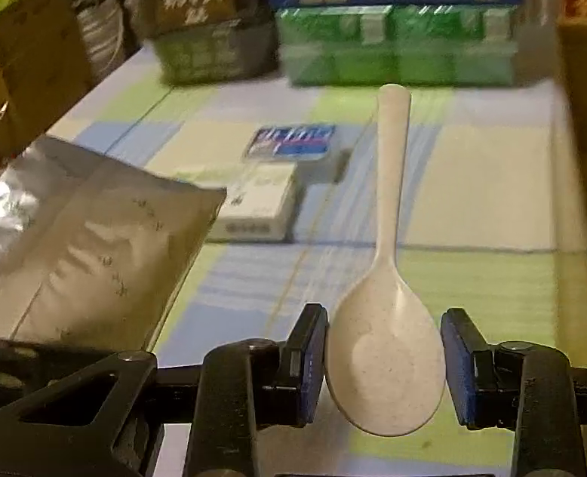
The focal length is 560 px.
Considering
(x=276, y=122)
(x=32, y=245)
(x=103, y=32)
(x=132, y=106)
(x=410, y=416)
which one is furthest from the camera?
(x=103, y=32)

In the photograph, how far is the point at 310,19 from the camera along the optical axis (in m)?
0.578

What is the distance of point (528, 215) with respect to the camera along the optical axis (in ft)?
1.346

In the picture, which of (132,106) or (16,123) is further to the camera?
(16,123)

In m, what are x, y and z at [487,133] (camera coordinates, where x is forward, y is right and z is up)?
(0.502, 0.181, 0.098)

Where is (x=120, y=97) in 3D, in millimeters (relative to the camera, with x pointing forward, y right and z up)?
(720, -237, 182)

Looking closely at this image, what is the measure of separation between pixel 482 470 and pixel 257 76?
1.799 ft

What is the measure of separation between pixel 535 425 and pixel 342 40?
56.6 cm

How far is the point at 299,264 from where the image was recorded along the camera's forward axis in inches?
16.67

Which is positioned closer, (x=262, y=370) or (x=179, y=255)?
(x=262, y=370)

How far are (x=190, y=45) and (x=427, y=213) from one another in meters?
0.383

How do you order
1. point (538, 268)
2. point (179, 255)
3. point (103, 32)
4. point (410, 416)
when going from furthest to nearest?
point (103, 32), point (538, 268), point (179, 255), point (410, 416)

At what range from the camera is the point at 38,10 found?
1.262m

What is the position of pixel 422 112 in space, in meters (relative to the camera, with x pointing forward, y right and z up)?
(0.553, 0.130, 0.128)

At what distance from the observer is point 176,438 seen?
31.8cm

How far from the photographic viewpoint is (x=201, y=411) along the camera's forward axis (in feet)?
0.256

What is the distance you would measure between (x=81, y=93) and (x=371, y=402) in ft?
5.133

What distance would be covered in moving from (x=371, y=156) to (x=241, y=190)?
127mm

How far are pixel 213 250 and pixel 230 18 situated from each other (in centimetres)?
30.7

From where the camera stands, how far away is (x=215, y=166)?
551 millimetres

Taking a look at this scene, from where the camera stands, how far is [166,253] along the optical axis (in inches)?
8.52

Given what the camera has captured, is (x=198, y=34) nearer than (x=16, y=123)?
Yes

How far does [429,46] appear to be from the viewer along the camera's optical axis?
55.1 cm
